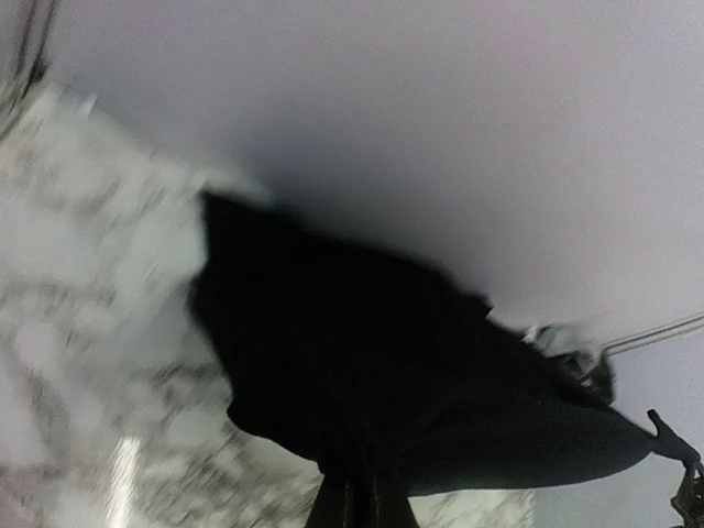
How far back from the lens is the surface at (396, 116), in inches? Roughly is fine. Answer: around 13 inches
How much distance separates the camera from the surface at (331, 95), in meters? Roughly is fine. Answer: around 0.31 meters
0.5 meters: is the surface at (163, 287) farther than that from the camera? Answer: no
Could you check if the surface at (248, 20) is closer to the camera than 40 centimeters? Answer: yes
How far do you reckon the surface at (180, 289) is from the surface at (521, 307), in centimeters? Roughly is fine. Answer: around 57 centimeters
